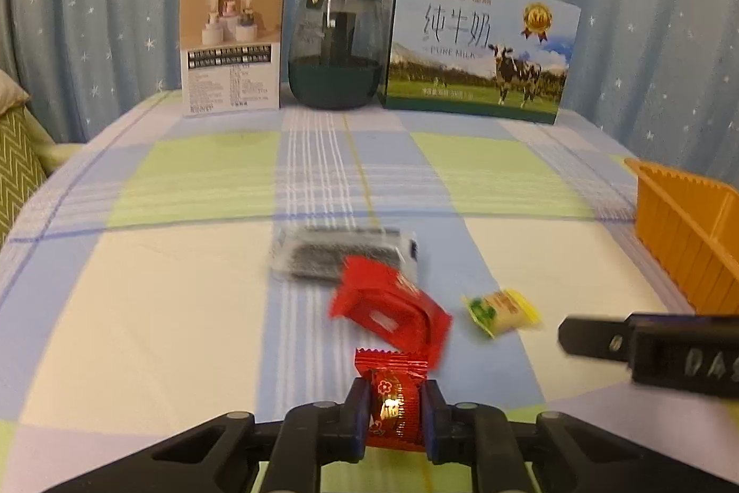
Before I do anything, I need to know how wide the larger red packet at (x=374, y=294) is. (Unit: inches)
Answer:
1.3
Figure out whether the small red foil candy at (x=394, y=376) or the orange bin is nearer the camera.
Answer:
small red foil candy
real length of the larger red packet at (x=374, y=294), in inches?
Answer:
2.5
